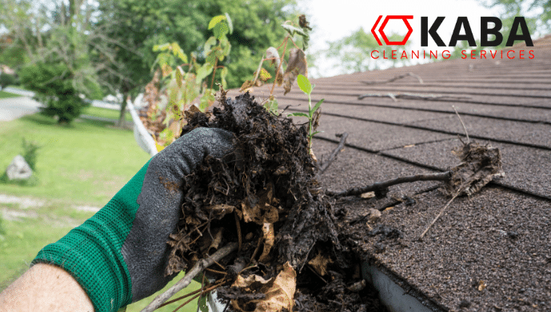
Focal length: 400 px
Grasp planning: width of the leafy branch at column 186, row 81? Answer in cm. About 13.7 cm.
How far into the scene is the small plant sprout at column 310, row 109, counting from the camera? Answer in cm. Roughly 44.6 cm.
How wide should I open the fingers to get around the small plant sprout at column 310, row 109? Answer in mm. Maybe 39 mm.
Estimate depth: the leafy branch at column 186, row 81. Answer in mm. Approximately 691 mm.
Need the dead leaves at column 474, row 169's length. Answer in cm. 8.2 cm.
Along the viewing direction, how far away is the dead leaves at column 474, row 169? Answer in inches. Close to 19.0 in.
